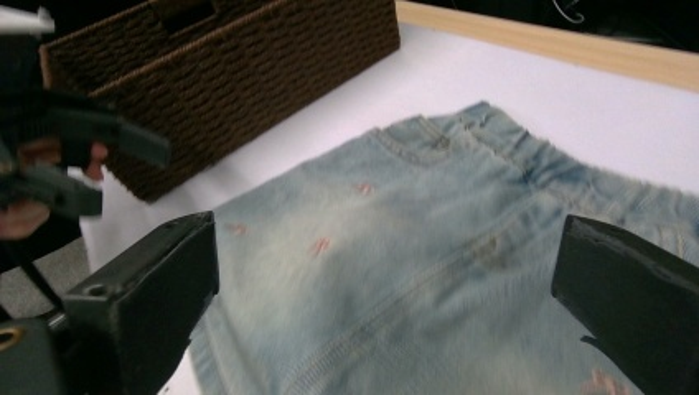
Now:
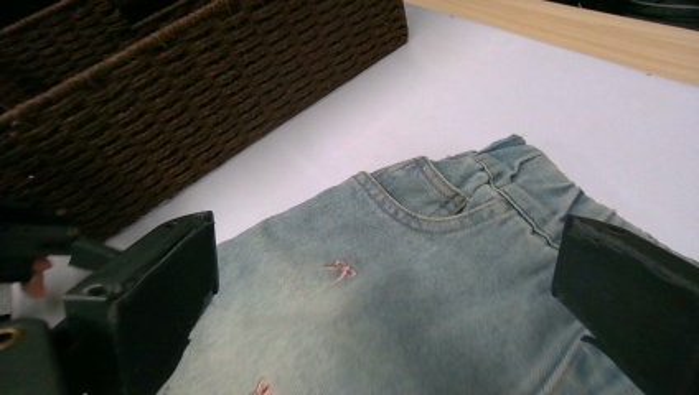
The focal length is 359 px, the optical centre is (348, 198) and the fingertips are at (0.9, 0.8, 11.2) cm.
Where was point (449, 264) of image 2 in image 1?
[439, 180]
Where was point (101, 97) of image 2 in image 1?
[176, 75]
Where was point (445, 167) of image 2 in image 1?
[435, 120]
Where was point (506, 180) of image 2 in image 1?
[477, 127]
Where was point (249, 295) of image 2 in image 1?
[295, 210]
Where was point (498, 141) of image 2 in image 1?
[471, 105]
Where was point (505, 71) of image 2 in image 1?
[475, 66]
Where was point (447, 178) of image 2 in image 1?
[436, 126]
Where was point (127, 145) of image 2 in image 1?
[188, 116]
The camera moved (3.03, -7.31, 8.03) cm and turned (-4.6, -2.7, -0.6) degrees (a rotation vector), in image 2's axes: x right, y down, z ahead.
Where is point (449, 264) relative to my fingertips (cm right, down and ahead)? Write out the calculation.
Same point in image 1: (439, 180)
Lens distortion: small
With the camera's turn undone = (439, 180) rotated by (4.6, 2.7, 0.6) degrees = (458, 152)
Parallax in y = 152 - 264 = -112 px
Pixels from centre = 152 - 198 = -46 px
Depth = (focal length · move down - pixels from centre · move ahead) / parallax = (359 · (-7.31) - (-46) · 8.03) / (-112) = (-2624.29 - (-369.38)) / (-112) = -2254.91 / (-112) = 20.1 cm
Right of the camera = (x - centre x) · depth / focal length = (449 - 348) · 20.1 / 359 = 5.7 cm
Down from the camera = (y - centre y) · depth / focal length = (264 - 198) · 20.1 / 359 = 3.7 cm
Offset = (right, down, depth) - fingertips = (5.7, 3.7, 20.1) - (0.9, 0.8, 11.2) = (4.8, 2.9, 8.9) cm
Between the fingers? no
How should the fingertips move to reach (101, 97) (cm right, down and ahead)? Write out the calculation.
Same point in image 1: (176, 75)
Lens distortion: small
With the camera's turn undone = (176, 75) rotated by (4.6, 2.7, 0.6) degrees = (193, 43)
Parallax in x = 193 - 101 = 92 px
Pixels from centre = 193 - 348 = -155 px
Depth = (focal length · move right - pixels from centre · move ahead) / parallax = (359 · 3.03 - (-155) · 8.03) / 92 = (1087.77 - (-1244.65)) / 92 = 2332.42 / 92 = 25.4 cm
Right of the camera ≈ -17.7 cm
Down from the camera ≈ -7.2 cm
Offset = (right, down, depth) - fingertips = (-17.7, -7.2, 25.4) - (0.9, 0.8, 11.2) = (-18.6, -8.0, 14.2) cm
Between the fingers? no
